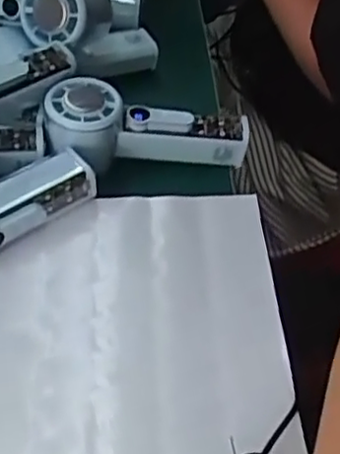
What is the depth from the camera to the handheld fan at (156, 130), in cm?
52.9
